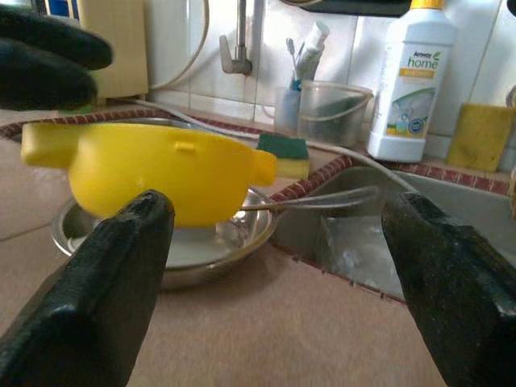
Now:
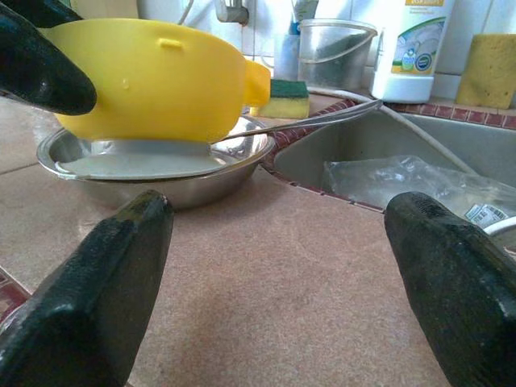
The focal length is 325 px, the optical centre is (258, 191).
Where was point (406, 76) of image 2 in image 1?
[400, 138]
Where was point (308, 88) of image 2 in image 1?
[307, 144]
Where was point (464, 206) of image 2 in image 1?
hidden
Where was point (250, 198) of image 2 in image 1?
[254, 276]
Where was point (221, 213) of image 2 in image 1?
[227, 293]
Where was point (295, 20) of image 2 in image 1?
[296, 78]
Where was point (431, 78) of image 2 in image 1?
[423, 141]
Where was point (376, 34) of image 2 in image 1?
[372, 96]
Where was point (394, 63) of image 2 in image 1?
[389, 125]
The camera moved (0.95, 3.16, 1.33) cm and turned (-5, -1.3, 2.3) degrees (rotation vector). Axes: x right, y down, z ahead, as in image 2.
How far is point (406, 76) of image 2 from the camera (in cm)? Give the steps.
In image 1: (400, 138)
Lens distortion: small
Without the rotation = (400, 138) rotated by (5, 1.3, -2.3) degrees = (409, 102)
Shift in y = 102 - 76 = 26 px
Pixels from centre = 102 - 191 = -89 px
Depth = (focal length × move down - pixels from centre × move ahead) / shift = (325 × 3.16 - (-89) × 1.33) / 26 = (1027 - (-118.37)) / 26 = 1145.37 / 26 = 44.1 cm
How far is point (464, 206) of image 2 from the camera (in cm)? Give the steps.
In image 1: hidden, so can't triangulate
Depth by eye ≈ 39.1 cm
